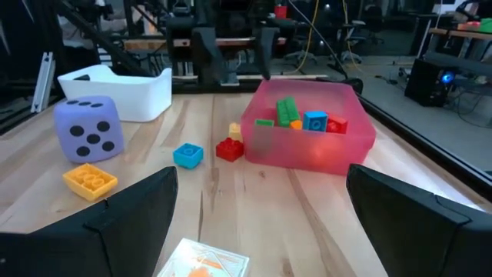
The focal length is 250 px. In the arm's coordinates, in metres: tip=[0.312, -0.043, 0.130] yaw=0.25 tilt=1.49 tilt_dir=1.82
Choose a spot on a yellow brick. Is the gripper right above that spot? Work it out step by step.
Yellow brick: at (234, 132)
Spot straight below the gripper: below the picture
Error right in the picture ≈ -0.032 m
Error up in the picture ≈ 0.300 m
Picture right, in the arm's axes = (cos(yaw), sin(yaw)) = (cos(0.25), sin(0.25)) = (0.969, 0.247)
Picture up, in the arm's axes = (-sin(yaw), cos(yaw)) = (-0.247, 0.969)
Move = error right × picture right + error up × picture up = -0.032 × (0.969, 0.247) + 0.300 × (-0.247, 0.969) = (-0.105, 0.283) m
Goal = tip + move = (0.312, -0.043) + (-0.105, 0.283) = (0.207, 0.240) m
Length of the move = √((-0.105)² + 0.283²) = 0.302 m
Lined up (within 0.02 m)? 0.302 ≥ 0.02, so no
